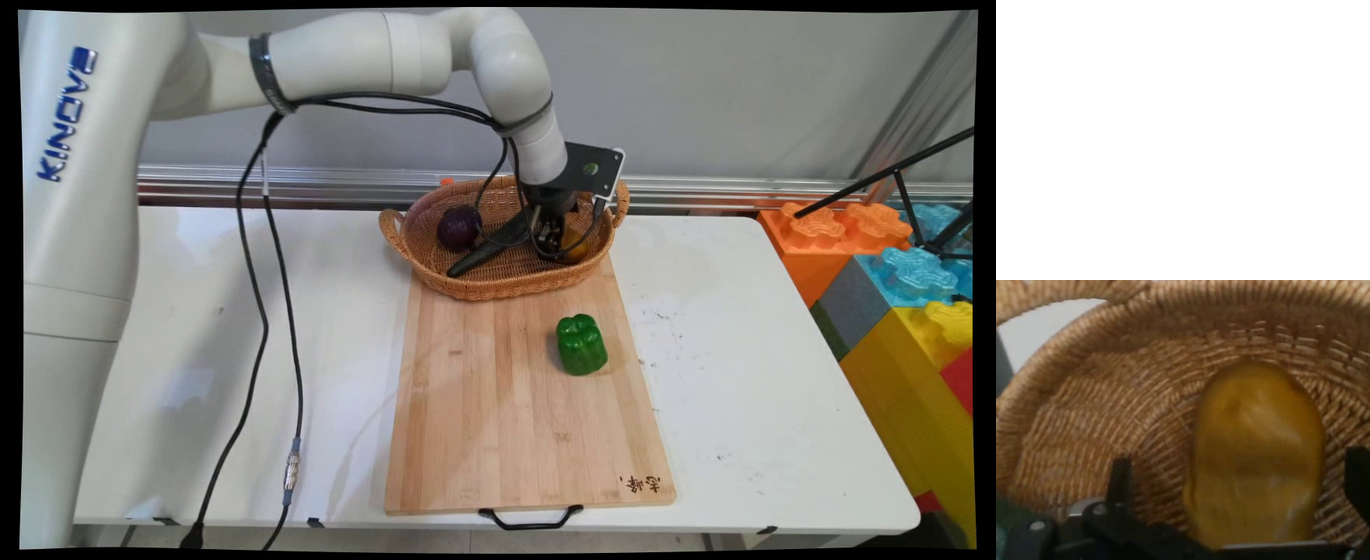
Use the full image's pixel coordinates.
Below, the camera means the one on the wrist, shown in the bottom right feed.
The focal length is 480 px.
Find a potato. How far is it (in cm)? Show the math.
Pixel: (1255, 452)
Opposite edges: (1193, 447), (1324, 471)
Span in the image = √((1324 − 1193)² + (471 − 447)²) = 133 px
Actual span ≈ 5.4 cm
Depth = focal length × actual span ÷ span in the image = 480 × 5.4 ÷ 133 = 19.5 cm
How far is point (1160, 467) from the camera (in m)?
0.26
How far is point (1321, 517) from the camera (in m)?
0.23
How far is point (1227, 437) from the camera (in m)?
0.20
